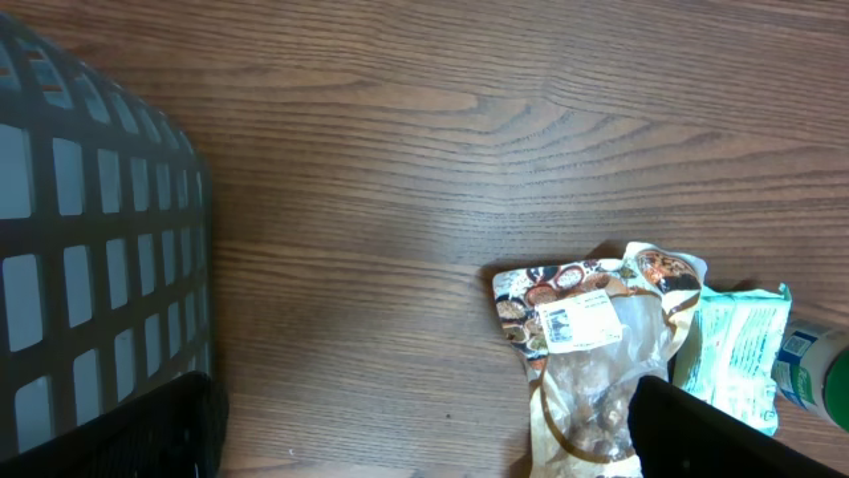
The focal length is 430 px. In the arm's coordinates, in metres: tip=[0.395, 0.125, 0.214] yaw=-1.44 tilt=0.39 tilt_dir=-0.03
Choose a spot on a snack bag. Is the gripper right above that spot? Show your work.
Snack bag: pixel (593, 314)
Where the gripper would land: (405, 265)
Error right in the picture ~ 0.126 m
Error up in the picture ~ -0.027 m
Picture right, in the arm's axes = (cos(yaw), sin(yaw)) = (cos(-1.44), sin(-1.44)) = (0.130, -0.991)
Picture up, in the arm's axes = (-sin(yaw), cos(yaw)) = (0.991, 0.130)
Move = error right * picture right + error up * picture up = 0.126 * (0.130, -0.991) + (-0.027) * (0.991, 0.130) = (-0.010, -0.128) m
New position = tip + move = (0.395, 0.125) + (-0.010, -0.128) = (0.385, -0.003) m
Distance to move = sqrt((-0.010)**2 + (-0.128)**2) = 0.128 m
Lined up (within 0.02 m)? 0.128 >= 0.02, so no
